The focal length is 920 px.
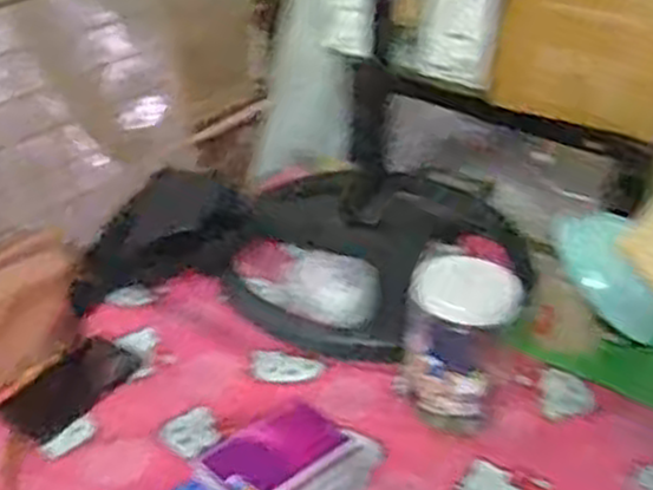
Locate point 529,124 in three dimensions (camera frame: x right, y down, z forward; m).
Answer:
(0.281, -0.171, 1.327)

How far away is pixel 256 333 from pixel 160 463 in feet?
0.68

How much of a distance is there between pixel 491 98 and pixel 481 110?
0.110ft

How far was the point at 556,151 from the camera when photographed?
1564 millimetres

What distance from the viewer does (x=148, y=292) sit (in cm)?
112.0

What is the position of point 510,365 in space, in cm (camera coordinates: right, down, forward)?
(19.3, 12.6, 102.6)

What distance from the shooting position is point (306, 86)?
135.8 centimetres

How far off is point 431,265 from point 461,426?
0.555 ft

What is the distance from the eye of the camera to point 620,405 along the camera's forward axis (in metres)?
0.98

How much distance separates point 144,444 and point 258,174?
0.55m

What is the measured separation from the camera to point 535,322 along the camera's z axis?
109.7 centimetres

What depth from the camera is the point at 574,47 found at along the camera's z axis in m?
1.25

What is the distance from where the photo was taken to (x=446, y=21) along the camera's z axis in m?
1.29

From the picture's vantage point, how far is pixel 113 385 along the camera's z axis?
1012 mm

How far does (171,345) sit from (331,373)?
184 mm

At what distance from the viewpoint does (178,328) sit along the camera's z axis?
3.529 ft

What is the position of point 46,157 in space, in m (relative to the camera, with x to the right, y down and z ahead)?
(-0.354, -0.110, 1.132)
